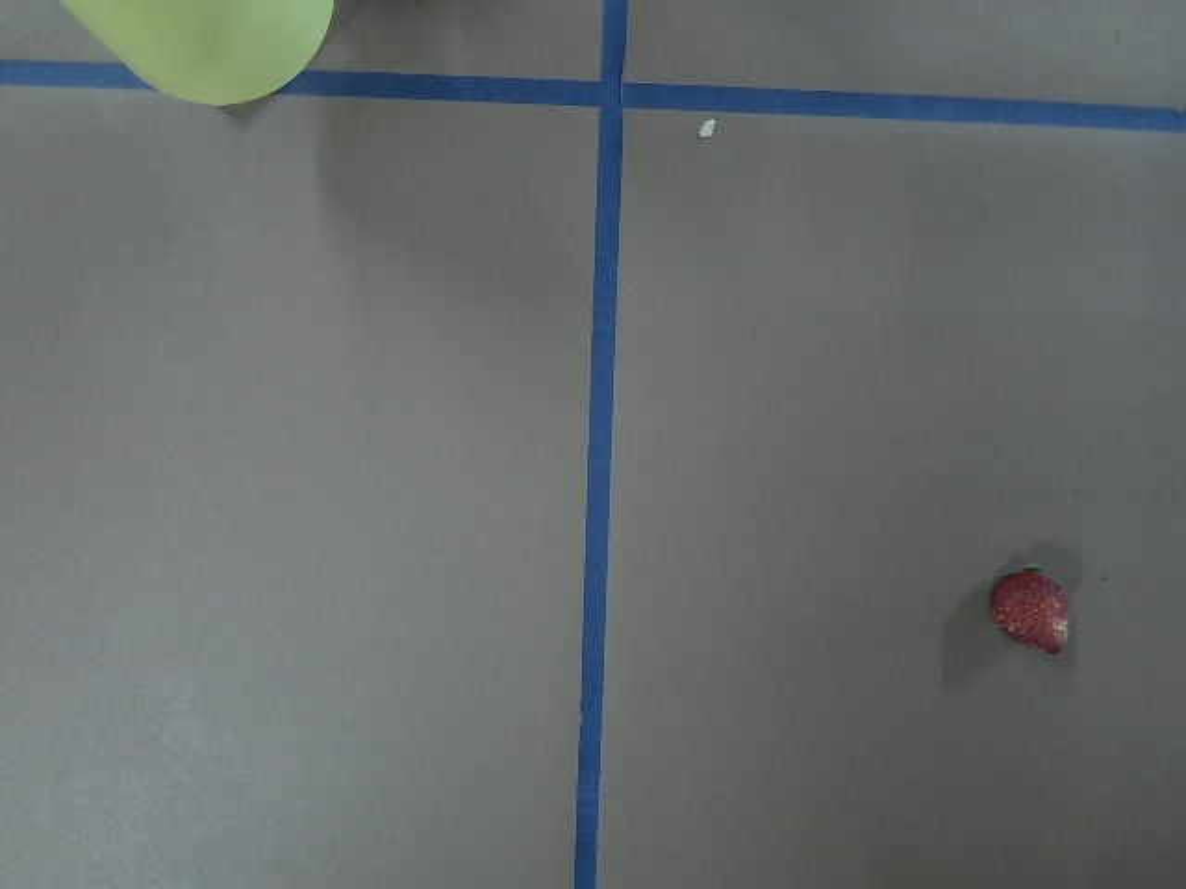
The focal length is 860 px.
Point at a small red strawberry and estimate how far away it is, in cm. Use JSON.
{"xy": [1031, 606], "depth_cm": 34.9}
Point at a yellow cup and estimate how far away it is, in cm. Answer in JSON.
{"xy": [204, 50], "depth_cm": 24.4}
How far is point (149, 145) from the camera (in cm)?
34.4
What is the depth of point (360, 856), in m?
0.384
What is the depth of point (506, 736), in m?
0.379
